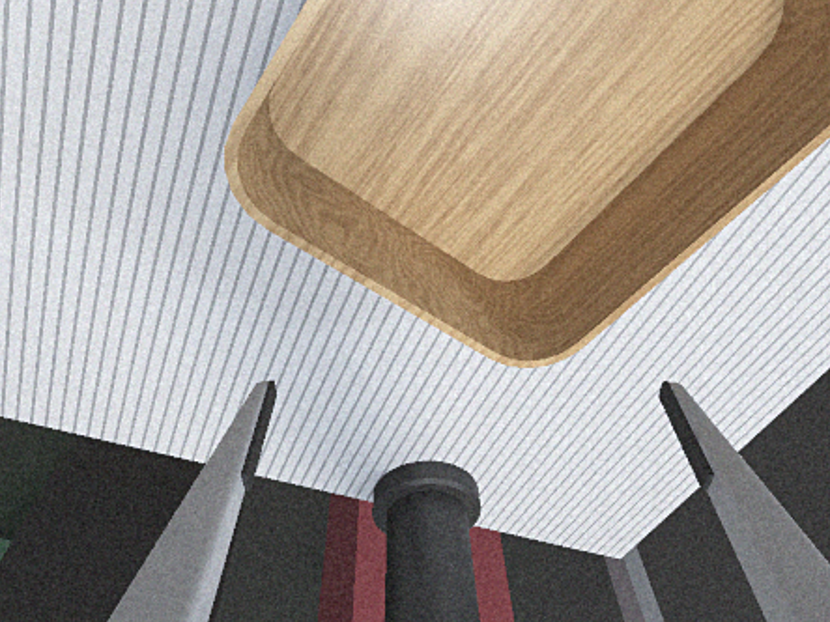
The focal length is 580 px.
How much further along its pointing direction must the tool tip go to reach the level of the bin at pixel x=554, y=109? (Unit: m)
0.220
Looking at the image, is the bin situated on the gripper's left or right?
right
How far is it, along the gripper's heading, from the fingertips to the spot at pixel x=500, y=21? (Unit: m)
0.219
